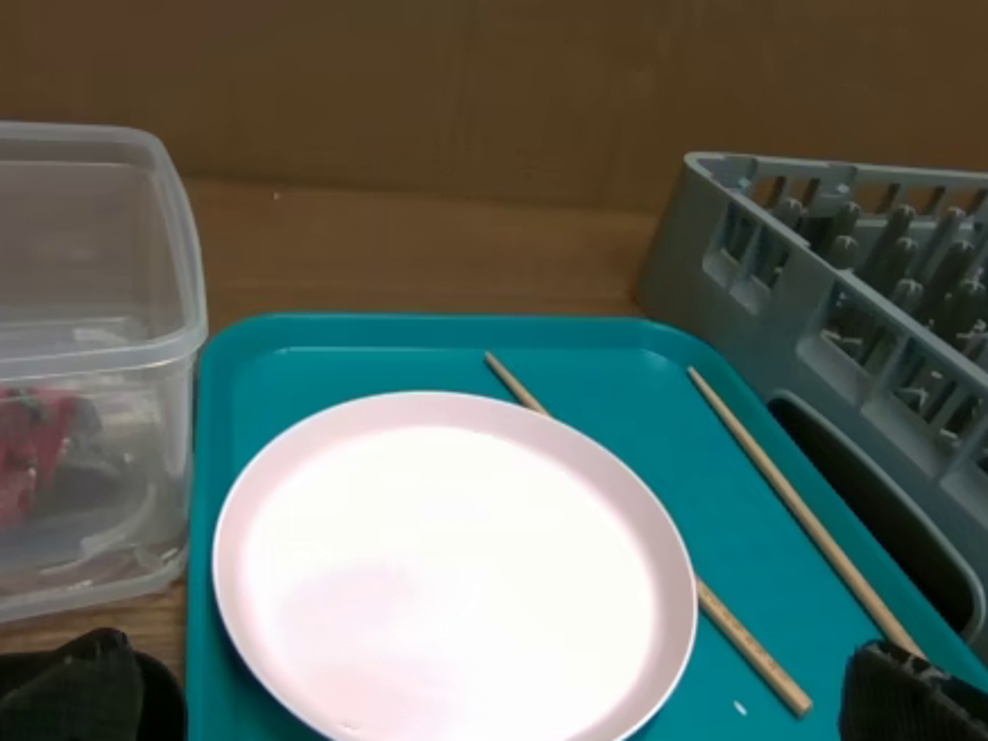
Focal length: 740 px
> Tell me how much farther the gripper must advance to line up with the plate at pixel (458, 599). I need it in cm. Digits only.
15.4
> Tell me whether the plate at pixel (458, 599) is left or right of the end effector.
left
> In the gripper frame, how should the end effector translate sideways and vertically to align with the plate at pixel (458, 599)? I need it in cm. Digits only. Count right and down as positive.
-1.3, 12.0
